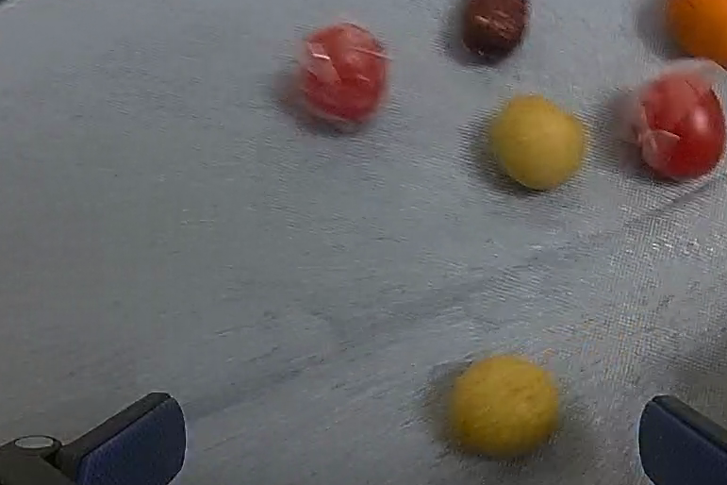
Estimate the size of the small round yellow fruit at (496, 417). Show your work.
Actual size ≈ 2.6 cm
Endpoints: (496, 354), (496, 459)
Size in the image = 459 - 354 = 105 px
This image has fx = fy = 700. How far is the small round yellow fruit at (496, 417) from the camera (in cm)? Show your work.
Depth = focal length × actual size / size in the image = 700 × 2.6 / 105 = 17.3 cm
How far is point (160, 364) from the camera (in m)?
0.187
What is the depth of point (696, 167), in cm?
19.6
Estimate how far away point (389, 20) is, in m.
0.235
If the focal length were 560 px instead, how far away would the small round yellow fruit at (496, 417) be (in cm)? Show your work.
Depth = focal length × actual size / size in the image = 560 × 2.6 / 105 = 13.9 cm
